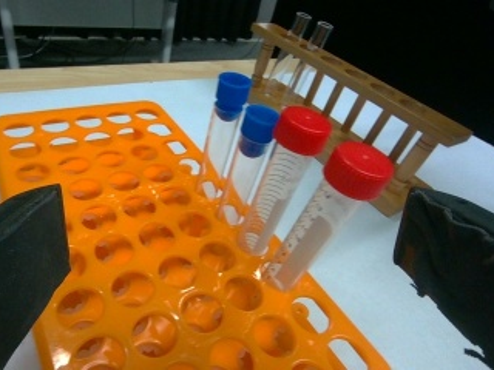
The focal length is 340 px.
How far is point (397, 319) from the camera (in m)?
0.218
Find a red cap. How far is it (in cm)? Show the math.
Location: (358, 168)
Endpoints: (332, 153), (383, 187)
Span in pixels = √((383 − 332)² + (187 − 153)²) = 61 px
True span ≈ 2.0 cm
Depth = focal length × true span / span in pixels = 340 × 2.0 / 61 = 11.1 cm
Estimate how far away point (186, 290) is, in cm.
14.9
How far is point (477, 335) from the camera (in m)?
0.065
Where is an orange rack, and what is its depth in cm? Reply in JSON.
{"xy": [164, 304], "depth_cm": 14.3}
